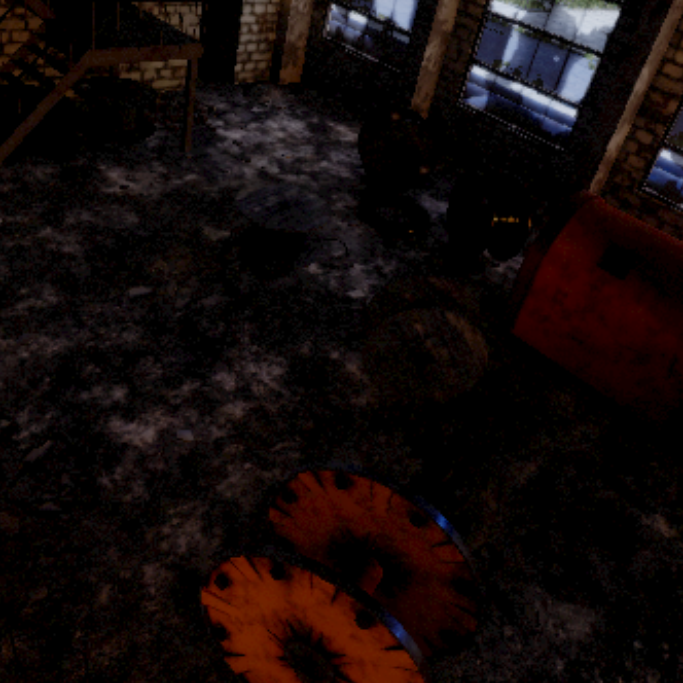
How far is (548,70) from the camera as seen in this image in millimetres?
26029

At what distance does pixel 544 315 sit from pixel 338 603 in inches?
246

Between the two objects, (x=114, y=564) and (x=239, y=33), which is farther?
(x=239, y=33)

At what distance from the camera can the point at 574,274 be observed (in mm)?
9105

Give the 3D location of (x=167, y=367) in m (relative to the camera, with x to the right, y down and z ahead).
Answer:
(-2.14, 0.26, 8.30)

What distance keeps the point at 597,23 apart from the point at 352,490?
1659 inches

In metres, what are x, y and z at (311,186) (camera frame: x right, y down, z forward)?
(-0.60, -3.15, 12.87)

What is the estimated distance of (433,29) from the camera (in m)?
13.3

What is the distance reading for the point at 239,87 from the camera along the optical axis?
16.2 meters

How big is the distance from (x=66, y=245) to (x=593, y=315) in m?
7.67

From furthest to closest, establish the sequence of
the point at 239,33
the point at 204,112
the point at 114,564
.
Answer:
the point at 239,33 → the point at 204,112 → the point at 114,564

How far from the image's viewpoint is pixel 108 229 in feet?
33.6

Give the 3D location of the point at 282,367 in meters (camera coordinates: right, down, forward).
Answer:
(-0.76, 0.28, 8.75)

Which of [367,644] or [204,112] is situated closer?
[367,644]

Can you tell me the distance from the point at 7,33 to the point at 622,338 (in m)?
12.0

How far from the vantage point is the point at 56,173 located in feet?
37.0

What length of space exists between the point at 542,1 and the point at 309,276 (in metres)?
36.8

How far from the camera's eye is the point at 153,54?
35.8 feet

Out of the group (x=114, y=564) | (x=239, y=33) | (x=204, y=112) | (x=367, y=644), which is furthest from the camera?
(x=239, y=33)

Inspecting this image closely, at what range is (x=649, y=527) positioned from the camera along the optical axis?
793 cm

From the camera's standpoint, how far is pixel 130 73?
14.1 metres

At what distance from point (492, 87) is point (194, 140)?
9.40 m
